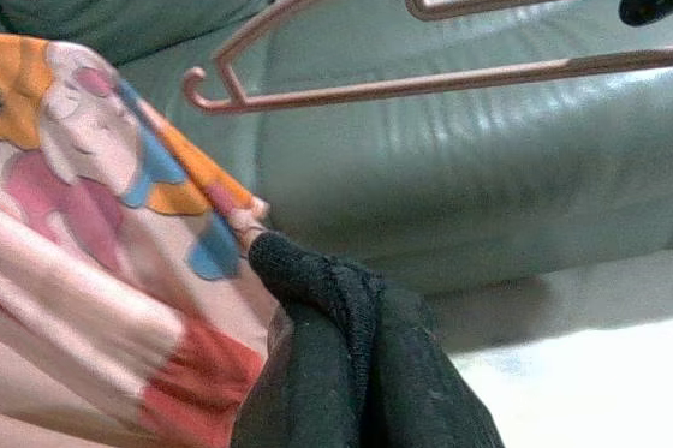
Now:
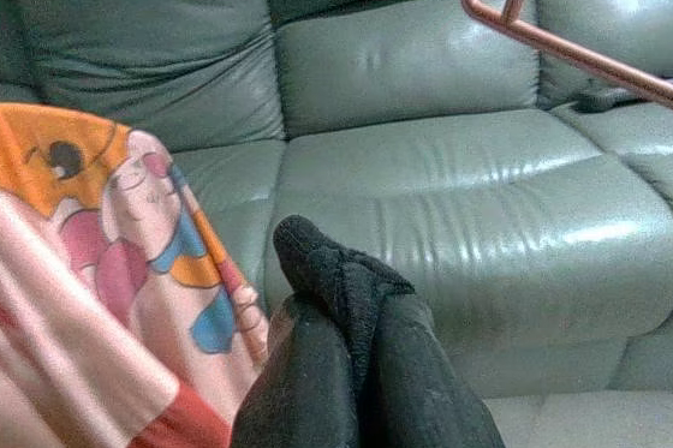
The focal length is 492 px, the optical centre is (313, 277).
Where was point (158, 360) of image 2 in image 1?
[157, 299]
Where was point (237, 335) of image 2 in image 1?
[243, 260]
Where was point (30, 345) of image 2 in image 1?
[10, 311]
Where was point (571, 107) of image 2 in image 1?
out of view
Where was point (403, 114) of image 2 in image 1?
out of view
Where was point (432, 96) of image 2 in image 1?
out of view
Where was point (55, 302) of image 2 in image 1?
[20, 262]
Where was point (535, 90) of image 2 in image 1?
out of view
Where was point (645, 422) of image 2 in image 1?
out of view
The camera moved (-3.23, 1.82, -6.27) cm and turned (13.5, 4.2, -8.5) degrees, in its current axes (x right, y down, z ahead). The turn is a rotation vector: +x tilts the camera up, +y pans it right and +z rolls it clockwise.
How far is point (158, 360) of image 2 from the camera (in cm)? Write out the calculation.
Match in image 1: (157, 299)
Lens distortion: small
With the camera's turn undone = (157, 299) rotated by (-13.5, -4.2, 8.5) degrees = (100, 392)
Disparity in x = 100 - 158 = -58 px
Pixels from centre = 100 - 313 = -213 px
Depth = (focal length · move right - pixels from centre · move ahead) / disparity = (492 · (-3.23) - (-213) · (-6.27)) / (-58) = (-1589.16 - 1335.51) / (-58) = -2924.67 / (-58) = 50.4 cm
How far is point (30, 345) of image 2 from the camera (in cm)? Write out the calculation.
Match in image 1: (10, 311)
Lens distortion: small
With the camera's turn undone = (10, 311) rotated by (-13.5, -4.2, 8.5) degrees = (-65, 383)
Disparity in x = -65 - 30 = -95 px
Pixels from centre = -65 - 313 = -378 px
Depth = (focal length · move right - pixels from centre · move ahead) / disparity = (492 · (-3.23) - (-378) · (-6.27)) / (-95) = (-1589.16 - 2370.06) / (-95) = -3959.22 / (-95) = 41.7 cm
